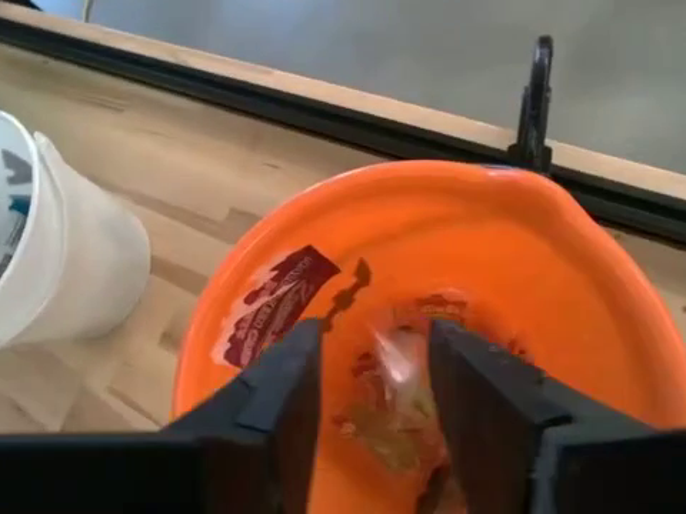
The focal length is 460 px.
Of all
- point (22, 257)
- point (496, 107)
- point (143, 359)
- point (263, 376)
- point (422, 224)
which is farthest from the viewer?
point (496, 107)

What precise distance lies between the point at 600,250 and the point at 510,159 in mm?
141

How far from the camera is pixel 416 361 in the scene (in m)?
0.253

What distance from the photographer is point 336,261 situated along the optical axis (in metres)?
0.214

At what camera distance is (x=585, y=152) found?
0.890 ft

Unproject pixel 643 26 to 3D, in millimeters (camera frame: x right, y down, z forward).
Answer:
(768, -590, 1182)

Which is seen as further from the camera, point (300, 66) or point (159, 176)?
point (300, 66)

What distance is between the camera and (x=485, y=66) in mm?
1278

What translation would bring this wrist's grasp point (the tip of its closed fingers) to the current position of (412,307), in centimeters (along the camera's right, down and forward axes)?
(3.0, 1.0, 15.3)

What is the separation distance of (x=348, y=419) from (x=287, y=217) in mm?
129

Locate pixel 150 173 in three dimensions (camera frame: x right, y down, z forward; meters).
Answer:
(-0.156, -0.068, 0.374)

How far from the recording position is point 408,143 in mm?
307

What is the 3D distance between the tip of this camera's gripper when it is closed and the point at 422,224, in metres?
0.088

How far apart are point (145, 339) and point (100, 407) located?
5.8 centimetres

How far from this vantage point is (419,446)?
243 millimetres

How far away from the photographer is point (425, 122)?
306mm

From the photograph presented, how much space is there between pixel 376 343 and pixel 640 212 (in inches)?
6.42

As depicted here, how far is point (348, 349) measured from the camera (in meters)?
0.270

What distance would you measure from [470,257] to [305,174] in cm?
16.5

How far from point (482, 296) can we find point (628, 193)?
0.103 meters

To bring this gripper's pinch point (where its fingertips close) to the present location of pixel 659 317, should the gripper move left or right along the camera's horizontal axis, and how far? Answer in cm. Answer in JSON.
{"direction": "right", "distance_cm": 8.2}

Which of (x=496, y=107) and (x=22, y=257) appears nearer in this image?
(x=22, y=257)

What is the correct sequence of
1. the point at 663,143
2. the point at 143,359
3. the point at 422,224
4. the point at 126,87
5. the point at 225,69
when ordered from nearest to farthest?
the point at 422,224 < the point at 143,359 < the point at 225,69 < the point at 126,87 < the point at 663,143

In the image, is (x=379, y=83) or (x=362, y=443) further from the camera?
(x=379, y=83)

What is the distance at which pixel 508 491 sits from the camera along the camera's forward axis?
68 millimetres

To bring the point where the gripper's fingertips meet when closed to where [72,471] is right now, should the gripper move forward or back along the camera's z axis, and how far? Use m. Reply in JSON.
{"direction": "back", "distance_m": 0.075}

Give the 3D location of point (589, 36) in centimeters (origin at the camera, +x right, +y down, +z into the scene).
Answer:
(64.6, -57.8, 121.2)
